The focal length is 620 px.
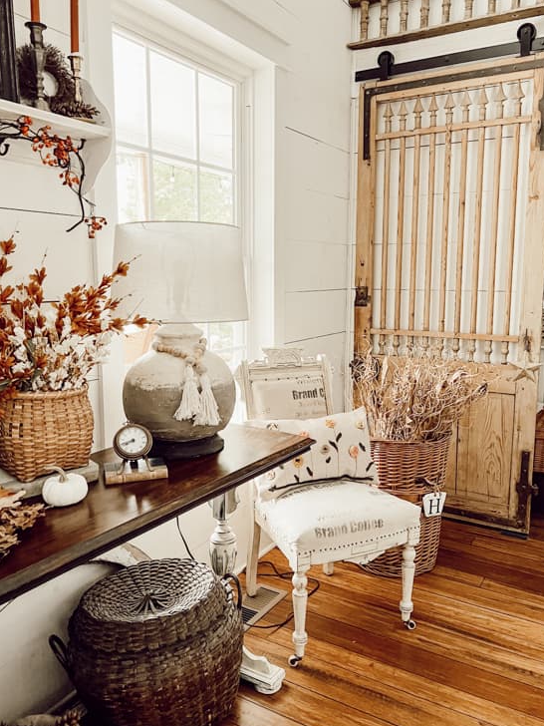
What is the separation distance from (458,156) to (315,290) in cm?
101

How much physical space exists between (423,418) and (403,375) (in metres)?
0.20

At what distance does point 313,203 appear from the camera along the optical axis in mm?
3006

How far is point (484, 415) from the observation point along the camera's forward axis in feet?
10.3

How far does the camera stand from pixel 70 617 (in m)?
1.78

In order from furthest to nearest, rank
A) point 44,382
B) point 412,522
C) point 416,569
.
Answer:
point 416,569 → point 412,522 → point 44,382

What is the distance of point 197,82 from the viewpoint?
2.36m

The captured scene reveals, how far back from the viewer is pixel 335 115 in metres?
3.14

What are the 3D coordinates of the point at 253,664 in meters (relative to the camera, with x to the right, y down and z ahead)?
(-0.06, 0.95, 1.97)

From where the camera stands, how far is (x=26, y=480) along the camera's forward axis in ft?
4.47

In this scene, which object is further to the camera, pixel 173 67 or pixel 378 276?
pixel 378 276

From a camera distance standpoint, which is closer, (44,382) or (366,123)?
(44,382)

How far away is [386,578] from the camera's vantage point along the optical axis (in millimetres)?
2671

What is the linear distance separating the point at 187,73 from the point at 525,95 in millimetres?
1663

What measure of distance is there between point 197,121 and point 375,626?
2.02 metres

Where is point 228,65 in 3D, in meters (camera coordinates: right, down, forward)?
(-0.18, -1.21, 2.49)

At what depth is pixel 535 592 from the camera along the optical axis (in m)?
2.56

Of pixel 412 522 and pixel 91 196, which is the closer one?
pixel 91 196

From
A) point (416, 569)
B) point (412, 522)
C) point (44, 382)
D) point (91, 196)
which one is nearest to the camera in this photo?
point (44, 382)

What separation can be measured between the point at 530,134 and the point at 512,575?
2029 mm

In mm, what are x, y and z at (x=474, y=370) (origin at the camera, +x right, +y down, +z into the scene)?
(1006, 36, 3093)

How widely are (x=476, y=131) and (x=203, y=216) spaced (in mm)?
1525

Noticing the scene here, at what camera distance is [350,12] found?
10.6ft
